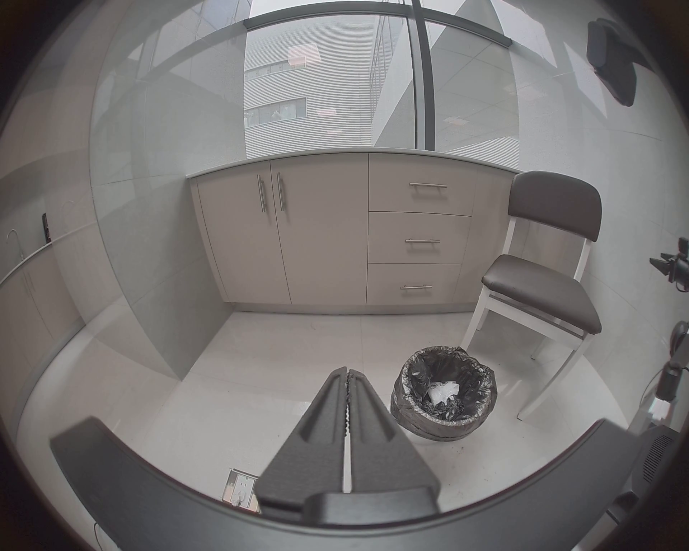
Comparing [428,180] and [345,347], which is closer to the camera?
[428,180]

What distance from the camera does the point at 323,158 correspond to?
60.9 centimetres

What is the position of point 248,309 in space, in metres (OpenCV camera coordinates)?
(-0.578, 0.207, 1.035)

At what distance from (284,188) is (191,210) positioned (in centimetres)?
46.6

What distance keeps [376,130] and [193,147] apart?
99.0 centimetres

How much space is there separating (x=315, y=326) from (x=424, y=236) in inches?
26.74

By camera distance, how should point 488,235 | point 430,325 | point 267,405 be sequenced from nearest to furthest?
point 267,405, point 488,235, point 430,325

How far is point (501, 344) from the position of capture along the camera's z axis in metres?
0.723

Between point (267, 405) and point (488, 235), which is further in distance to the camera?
point (488, 235)

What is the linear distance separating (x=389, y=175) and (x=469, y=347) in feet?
2.772

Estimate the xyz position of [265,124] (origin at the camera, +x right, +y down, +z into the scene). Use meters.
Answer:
(-0.516, -0.981, 0.938)

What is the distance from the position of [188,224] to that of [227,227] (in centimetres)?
18.8

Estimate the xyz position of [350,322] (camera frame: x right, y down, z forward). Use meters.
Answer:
(0.028, 0.248, 0.960)

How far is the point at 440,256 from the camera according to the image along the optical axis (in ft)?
2.530

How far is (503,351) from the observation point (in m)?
0.683

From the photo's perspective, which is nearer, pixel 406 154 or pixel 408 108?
pixel 406 154

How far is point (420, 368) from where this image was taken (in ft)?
1.428

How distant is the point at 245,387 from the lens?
0.605 meters

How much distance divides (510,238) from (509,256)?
0.084 m

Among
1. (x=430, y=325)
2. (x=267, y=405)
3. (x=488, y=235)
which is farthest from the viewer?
(x=430, y=325)

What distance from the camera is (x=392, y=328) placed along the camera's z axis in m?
0.908

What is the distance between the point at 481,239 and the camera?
72.0cm

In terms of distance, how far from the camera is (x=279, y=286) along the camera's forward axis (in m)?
0.873
